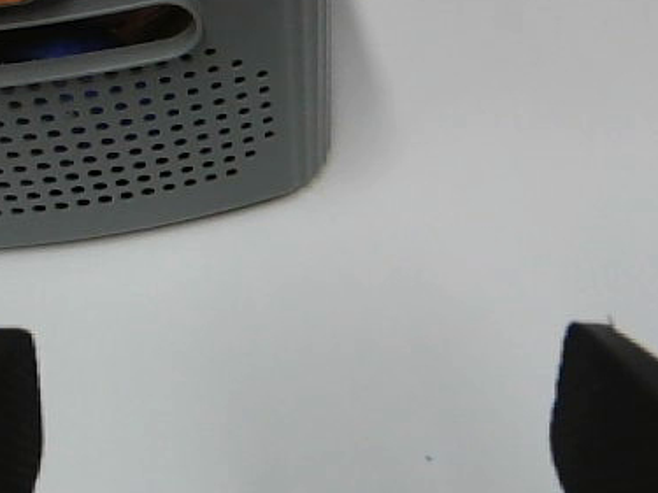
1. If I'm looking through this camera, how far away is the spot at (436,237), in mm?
438
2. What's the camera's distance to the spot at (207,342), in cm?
40.8
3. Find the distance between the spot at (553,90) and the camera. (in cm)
49.4
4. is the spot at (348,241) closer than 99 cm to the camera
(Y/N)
Y
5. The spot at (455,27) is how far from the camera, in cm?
52.8
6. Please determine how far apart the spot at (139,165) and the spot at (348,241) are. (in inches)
4.4
